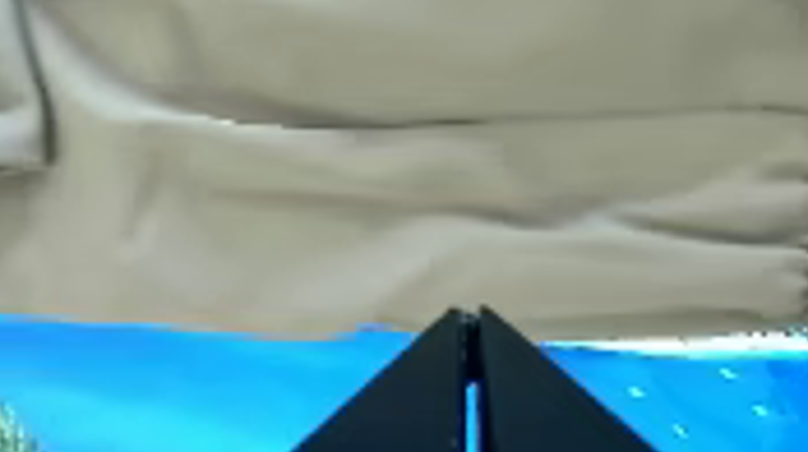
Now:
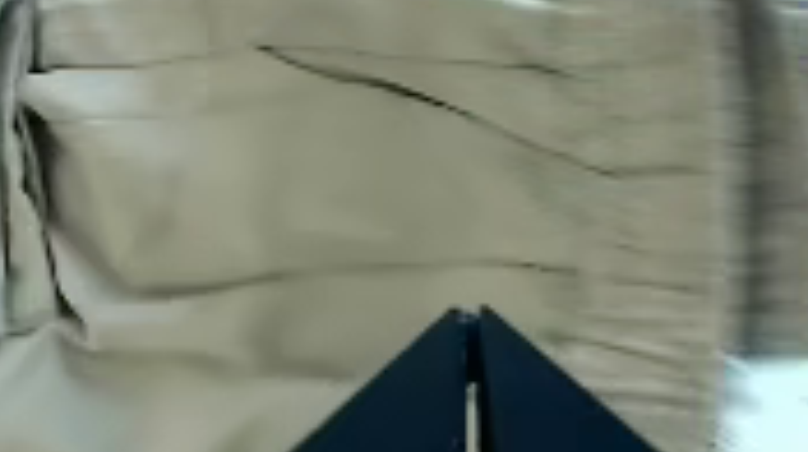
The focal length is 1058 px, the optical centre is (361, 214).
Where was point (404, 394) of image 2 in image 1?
on the gripper
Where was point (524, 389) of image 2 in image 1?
on the gripper
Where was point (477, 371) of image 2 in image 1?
on the gripper
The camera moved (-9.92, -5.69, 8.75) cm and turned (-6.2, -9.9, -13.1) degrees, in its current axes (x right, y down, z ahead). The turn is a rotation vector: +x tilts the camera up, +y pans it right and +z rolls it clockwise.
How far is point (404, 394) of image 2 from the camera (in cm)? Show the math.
In image 1: it moves with the camera, so can't triangulate
Depth by eye ~ 13.3 cm
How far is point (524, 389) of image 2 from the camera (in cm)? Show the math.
In image 1: it moves with the camera, so can't triangulate
Depth by eye ~ 13.4 cm
